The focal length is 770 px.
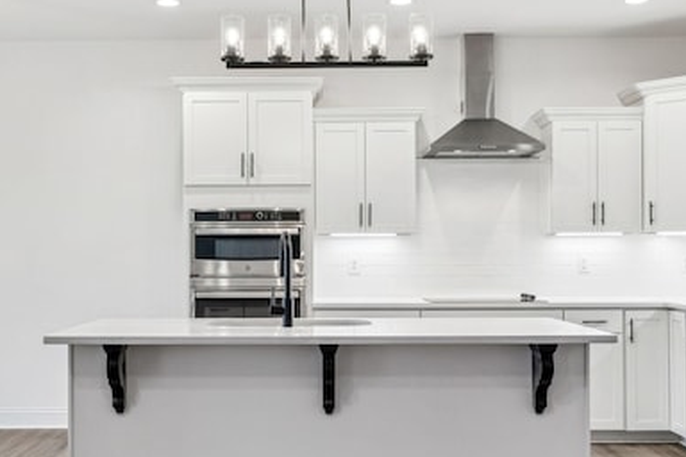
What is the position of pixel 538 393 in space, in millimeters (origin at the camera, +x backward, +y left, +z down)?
(-3179, -799, 678)

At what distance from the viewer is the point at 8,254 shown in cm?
563

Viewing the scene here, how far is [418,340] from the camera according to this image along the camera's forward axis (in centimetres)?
295

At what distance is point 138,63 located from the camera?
226 inches

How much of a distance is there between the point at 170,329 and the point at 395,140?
2.69m

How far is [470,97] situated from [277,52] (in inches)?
106

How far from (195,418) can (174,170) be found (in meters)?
2.85

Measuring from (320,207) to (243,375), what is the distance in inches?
91.6

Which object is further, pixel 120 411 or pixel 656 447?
pixel 656 447

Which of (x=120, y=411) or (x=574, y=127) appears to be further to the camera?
(x=574, y=127)

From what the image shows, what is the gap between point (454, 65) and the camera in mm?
5832

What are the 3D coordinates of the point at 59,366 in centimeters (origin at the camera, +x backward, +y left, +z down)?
(-559, 209, 102)

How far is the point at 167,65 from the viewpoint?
226 inches

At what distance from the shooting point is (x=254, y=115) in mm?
5277

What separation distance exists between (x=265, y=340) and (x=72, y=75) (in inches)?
142

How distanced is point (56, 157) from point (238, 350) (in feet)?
10.4

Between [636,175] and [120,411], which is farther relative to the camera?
[636,175]

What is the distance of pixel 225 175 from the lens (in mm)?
5244

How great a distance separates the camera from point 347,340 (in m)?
2.99

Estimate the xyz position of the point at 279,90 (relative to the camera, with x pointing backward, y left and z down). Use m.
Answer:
(-5.30, 0.44, -0.94)

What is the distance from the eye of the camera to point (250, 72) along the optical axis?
5.44 meters
